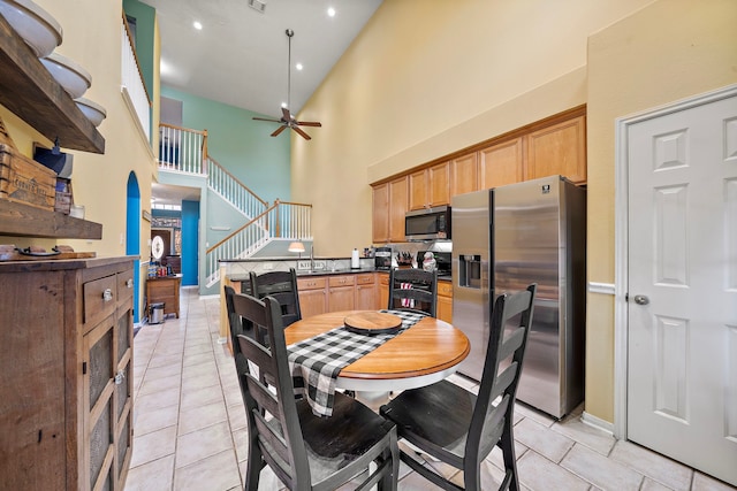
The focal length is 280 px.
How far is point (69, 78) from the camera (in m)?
1.20
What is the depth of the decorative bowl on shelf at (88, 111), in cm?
147.7
